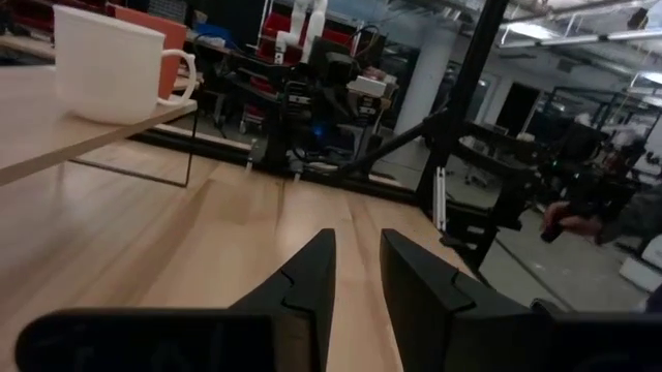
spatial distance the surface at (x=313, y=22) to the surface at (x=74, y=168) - 1.979 m
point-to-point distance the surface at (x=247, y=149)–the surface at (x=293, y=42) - 1.775 m
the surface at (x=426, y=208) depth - 0.809 m
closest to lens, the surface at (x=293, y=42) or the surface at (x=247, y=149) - The surface at (x=247, y=149)
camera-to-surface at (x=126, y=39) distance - 0.289 m
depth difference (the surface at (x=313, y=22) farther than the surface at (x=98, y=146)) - 1.875 m
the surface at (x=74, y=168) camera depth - 0.518 m
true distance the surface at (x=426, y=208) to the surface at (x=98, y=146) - 0.678 m
